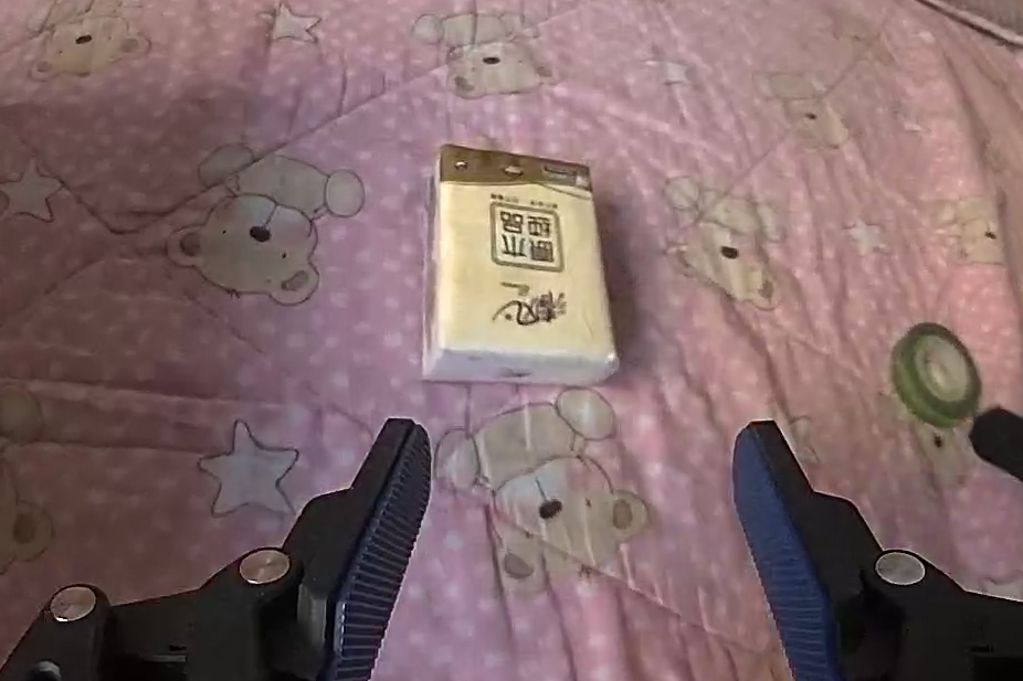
Between the green tape roll seen at <936, 374> and the cream tissue pack seen at <516, 269>, which would min() with key set to pixel x return, the cream tissue pack seen at <516, 269> or the green tape roll seen at <936, 374>?
(A) the cream tissue pack
(B) the green tape roll
A
Is it accurate to tell a viewer of this photo that the cream tissue pack seen at <516, 269> sits on the right side of the green tape roll seen at <936, 374>?
(A) yes
(B) no
B
